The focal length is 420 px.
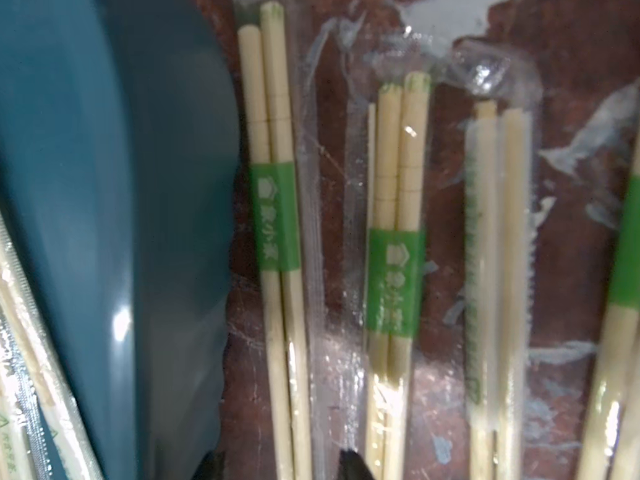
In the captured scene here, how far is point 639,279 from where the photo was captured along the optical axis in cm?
9.7

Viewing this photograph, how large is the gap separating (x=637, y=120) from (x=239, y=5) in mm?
92

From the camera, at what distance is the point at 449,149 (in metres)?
0.102

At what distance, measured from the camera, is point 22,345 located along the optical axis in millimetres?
132

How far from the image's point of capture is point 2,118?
119 mm

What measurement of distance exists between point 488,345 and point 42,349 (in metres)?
0.137

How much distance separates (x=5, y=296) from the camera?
128 mm

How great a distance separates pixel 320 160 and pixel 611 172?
0.065 metres

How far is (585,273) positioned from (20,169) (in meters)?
0.160

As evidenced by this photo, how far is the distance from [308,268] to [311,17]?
0.060m

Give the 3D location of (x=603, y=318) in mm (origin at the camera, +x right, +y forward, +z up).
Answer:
(66, 106, -17)

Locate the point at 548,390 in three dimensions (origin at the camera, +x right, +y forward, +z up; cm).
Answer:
(5.8, 11.4, -3.6)

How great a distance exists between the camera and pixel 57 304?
0.437 ft

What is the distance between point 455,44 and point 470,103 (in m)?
0.013

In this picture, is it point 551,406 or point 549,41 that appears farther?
point 551,406

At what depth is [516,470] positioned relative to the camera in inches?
4.75

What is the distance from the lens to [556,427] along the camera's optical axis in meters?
0.116

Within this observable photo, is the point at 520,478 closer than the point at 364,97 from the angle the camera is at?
No

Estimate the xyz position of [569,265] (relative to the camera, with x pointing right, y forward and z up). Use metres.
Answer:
(0.058, 0.104, -0.005)

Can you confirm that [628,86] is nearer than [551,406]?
Yes

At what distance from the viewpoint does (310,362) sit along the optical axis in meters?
0.125
